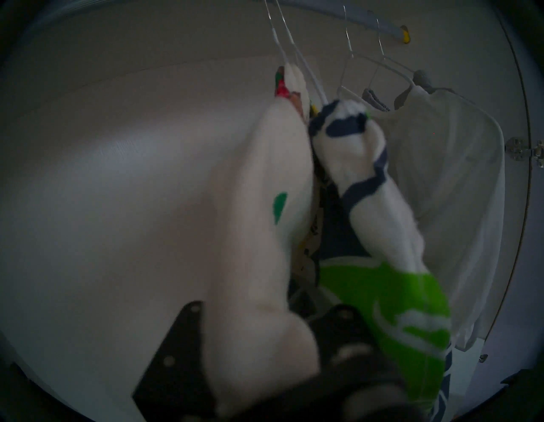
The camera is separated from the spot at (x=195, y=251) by 42 cm.
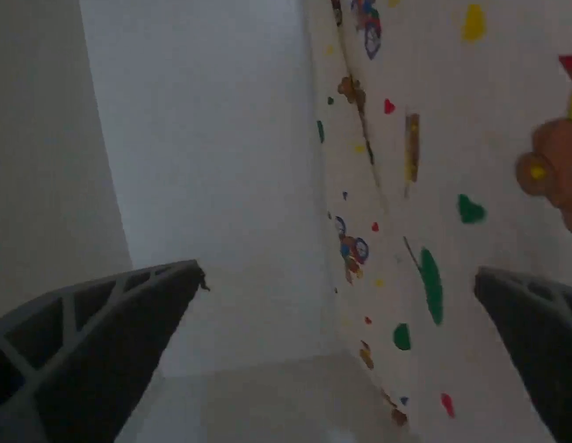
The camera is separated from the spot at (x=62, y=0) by 49 cm.
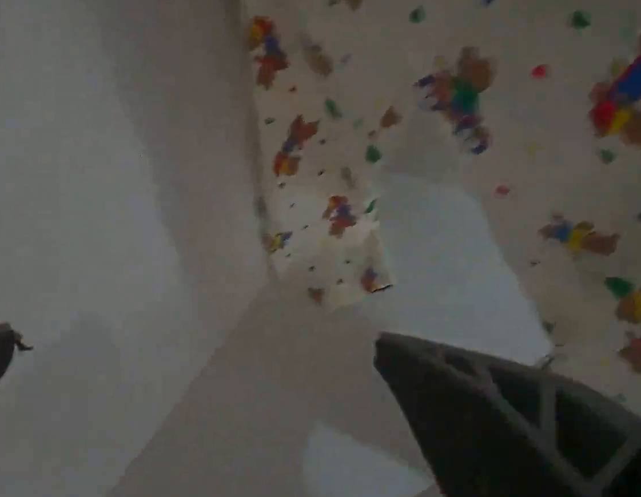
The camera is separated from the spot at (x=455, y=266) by 81 cm.
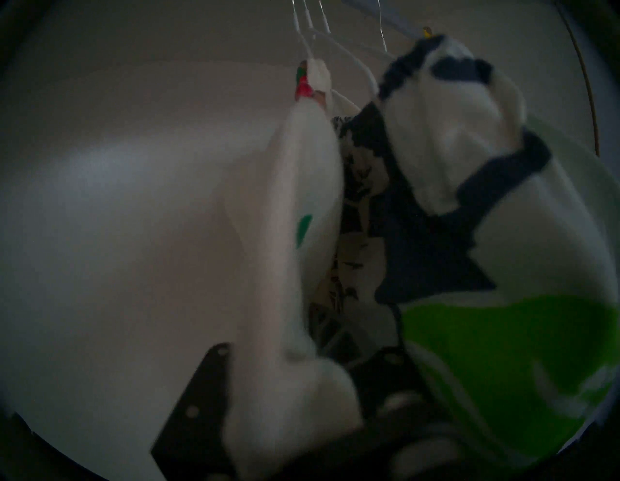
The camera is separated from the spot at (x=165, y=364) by 35 cm.
